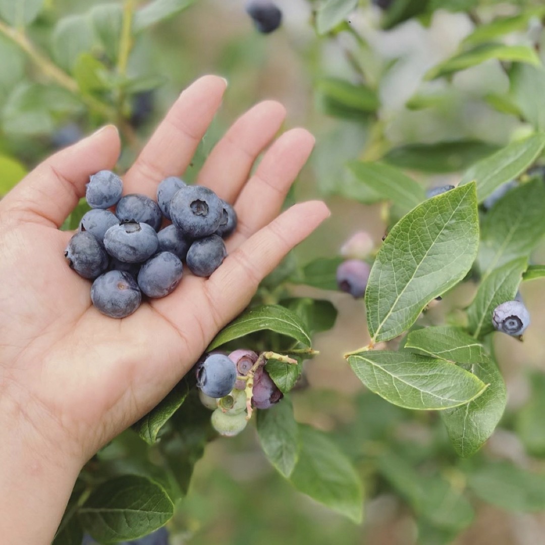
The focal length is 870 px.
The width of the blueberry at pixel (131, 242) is 2 cm.
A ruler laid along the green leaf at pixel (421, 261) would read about 6 cm.
